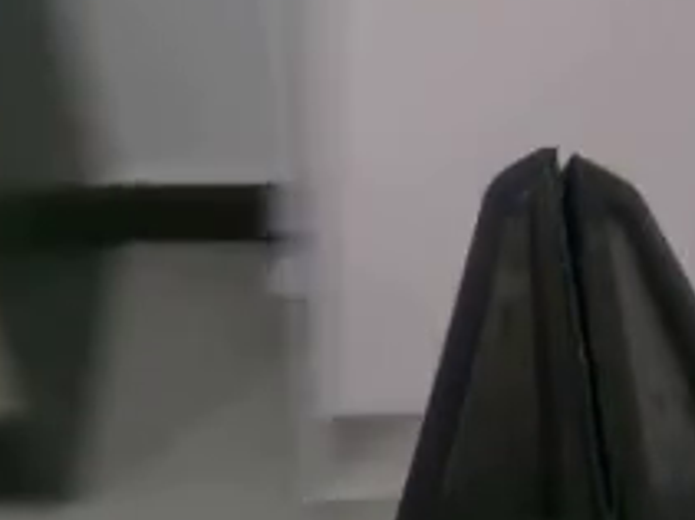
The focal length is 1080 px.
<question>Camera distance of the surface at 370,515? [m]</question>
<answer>approximately 0.829 m</answer>
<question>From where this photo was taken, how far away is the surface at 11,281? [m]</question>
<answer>approximately 0.648 m</answer>
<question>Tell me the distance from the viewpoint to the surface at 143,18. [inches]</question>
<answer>approximately 31.2 in</answer>
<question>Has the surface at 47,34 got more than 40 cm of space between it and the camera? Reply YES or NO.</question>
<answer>YES</answer>
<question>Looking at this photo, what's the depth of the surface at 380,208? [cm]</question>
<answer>approximately 56.1 cm</answer>
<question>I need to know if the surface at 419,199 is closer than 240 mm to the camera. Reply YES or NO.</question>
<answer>NO</answer>
